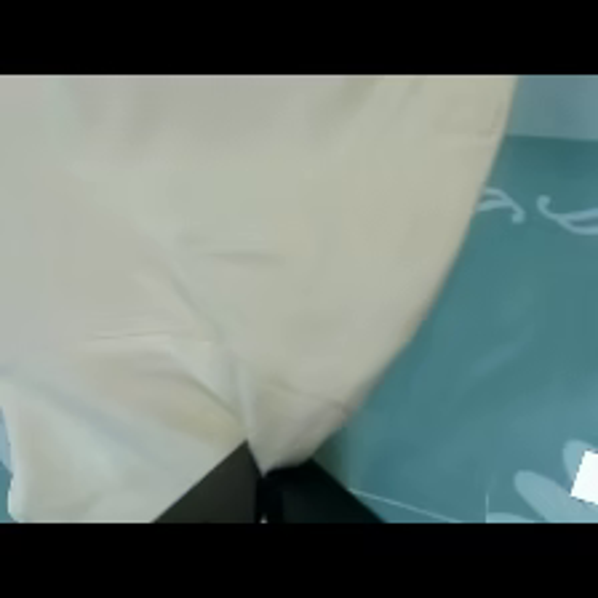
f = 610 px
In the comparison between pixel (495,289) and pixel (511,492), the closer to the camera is pixel (495,289).
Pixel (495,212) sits 0.18 metres from the camera.
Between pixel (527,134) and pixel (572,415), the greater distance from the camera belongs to pixel (572,415).
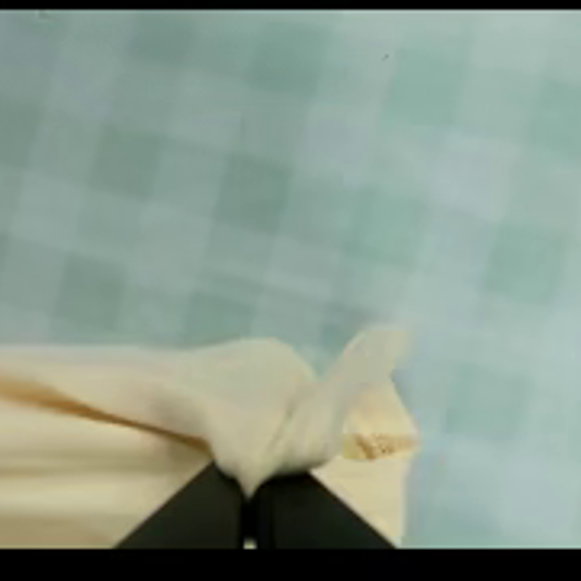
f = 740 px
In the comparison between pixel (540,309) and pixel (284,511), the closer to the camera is pixel (284,511).
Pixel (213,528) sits 0.14 metres from the camera.
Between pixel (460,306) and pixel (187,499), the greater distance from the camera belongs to pixel (460,306).
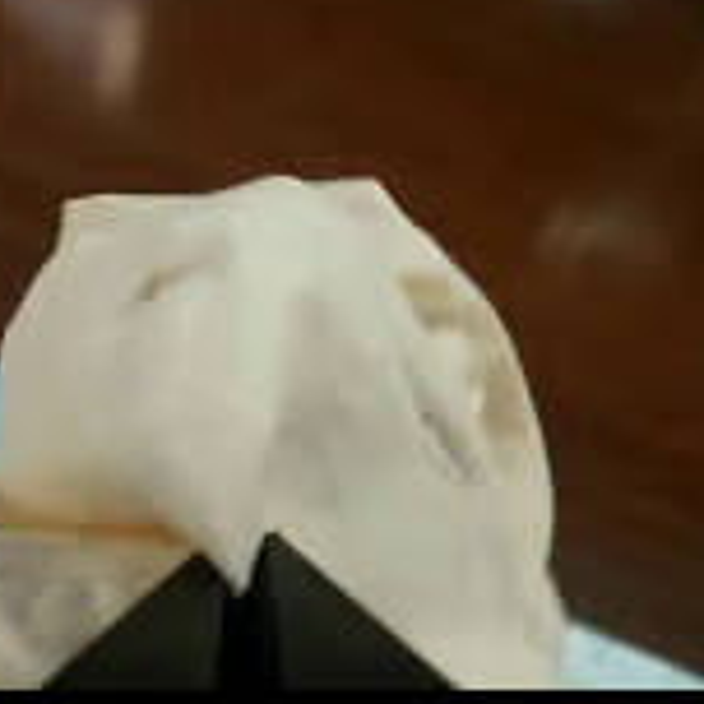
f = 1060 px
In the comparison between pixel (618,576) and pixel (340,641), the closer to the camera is pixel (340,641).
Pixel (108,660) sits 0.14 metres from the camera.
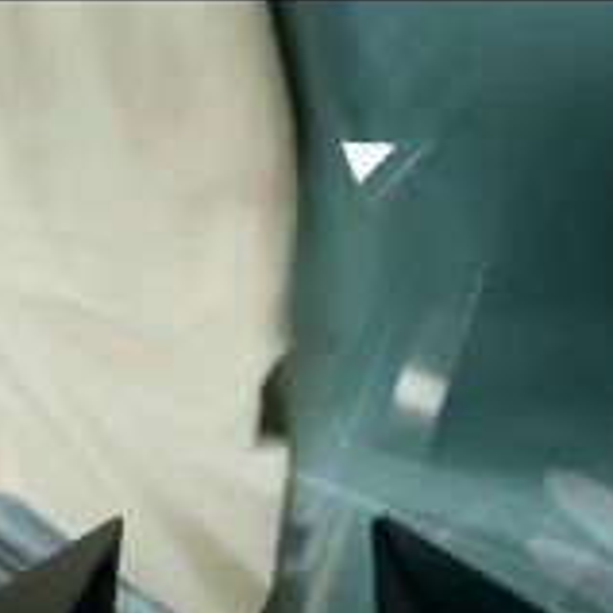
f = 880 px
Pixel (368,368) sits 0.18 metres from the camera.
